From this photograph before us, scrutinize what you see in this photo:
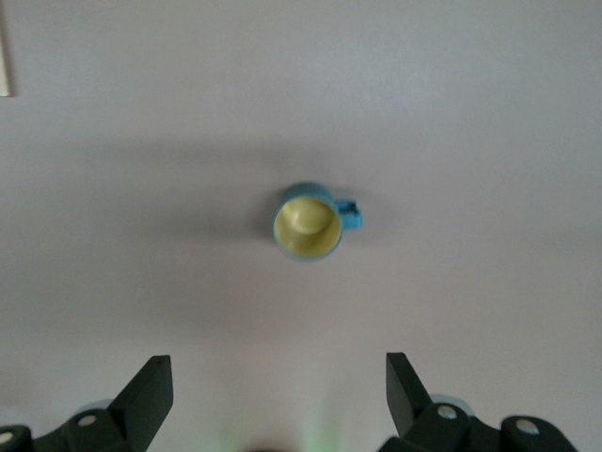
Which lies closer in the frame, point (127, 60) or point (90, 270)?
point (127, 60)

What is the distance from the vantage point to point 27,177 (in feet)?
1.686

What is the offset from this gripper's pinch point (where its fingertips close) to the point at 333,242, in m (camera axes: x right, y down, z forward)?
(0.049, -0.041, 0.305)

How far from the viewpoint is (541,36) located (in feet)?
1.447

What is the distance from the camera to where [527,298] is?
547 mm

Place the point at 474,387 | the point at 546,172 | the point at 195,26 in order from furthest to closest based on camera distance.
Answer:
the point at 474,387
the point at 546,172
the point at 195,26

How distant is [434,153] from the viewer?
0.487 m

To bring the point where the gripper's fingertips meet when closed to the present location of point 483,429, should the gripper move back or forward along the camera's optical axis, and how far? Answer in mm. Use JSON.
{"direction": "back", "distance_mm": 60}

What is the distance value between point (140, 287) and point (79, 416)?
495 millimetres

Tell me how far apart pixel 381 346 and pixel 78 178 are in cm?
51.8

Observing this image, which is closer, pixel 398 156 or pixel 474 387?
pixel 398 156

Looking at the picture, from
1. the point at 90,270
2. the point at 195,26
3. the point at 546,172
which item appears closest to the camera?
the point at 195,26

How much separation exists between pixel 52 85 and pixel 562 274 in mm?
763

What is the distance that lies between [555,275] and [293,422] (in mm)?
483

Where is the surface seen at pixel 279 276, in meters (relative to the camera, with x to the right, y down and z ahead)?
(-0.035, 0.073, 0.549)

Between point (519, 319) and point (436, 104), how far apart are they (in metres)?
0.354

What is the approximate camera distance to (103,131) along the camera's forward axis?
1.614 feet

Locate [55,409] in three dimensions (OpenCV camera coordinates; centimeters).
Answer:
(-44.0, 32.1, 63.8)

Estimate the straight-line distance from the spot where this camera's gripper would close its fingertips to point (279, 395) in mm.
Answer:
504

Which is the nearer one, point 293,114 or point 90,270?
point 293,114

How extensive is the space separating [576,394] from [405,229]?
1.359ft

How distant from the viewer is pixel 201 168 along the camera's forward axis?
50.3 centimetres

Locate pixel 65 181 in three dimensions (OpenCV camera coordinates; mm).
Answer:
(-339, -66, 514)

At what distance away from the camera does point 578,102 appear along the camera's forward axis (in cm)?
46.2

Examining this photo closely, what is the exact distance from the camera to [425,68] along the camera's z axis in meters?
0.456

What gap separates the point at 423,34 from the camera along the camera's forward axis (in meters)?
0.444

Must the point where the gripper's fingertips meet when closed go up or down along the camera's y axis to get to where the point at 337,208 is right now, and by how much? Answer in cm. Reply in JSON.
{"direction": "up", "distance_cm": 8.4}
